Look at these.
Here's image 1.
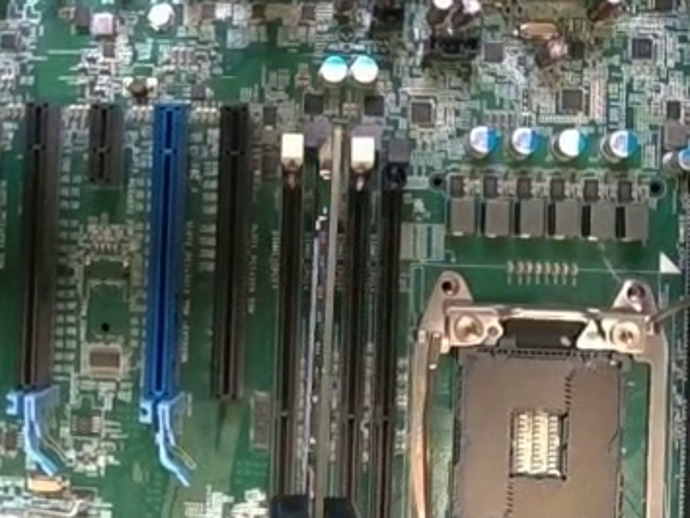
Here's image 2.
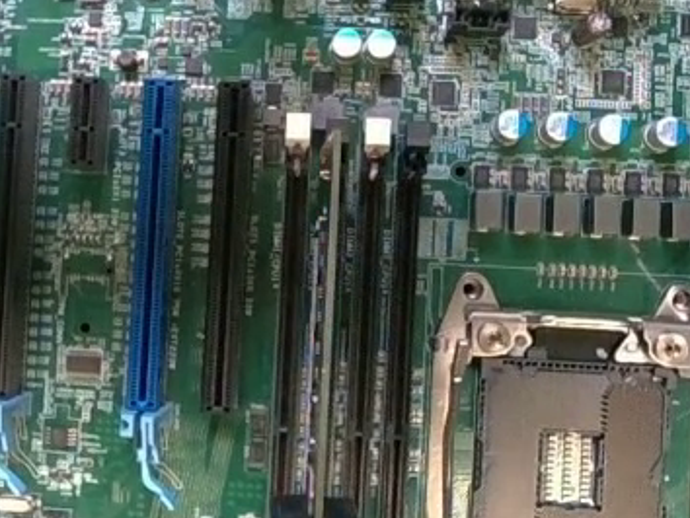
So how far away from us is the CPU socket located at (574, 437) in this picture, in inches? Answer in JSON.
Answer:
{"answer_in": 8.6}
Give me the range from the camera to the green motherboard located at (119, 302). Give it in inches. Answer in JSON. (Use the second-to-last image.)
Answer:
{"answer_in": 9.4}
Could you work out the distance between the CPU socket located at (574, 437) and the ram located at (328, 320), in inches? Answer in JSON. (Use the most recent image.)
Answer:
{"answer_in": 2.9}
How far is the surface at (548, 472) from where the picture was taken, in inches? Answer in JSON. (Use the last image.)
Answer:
{"answer_in": 8.6}
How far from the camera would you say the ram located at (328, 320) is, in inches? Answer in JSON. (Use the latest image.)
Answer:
{"answer_in": 8.3}
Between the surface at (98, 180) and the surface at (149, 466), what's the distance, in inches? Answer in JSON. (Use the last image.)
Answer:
{"answer_in": 3.2}
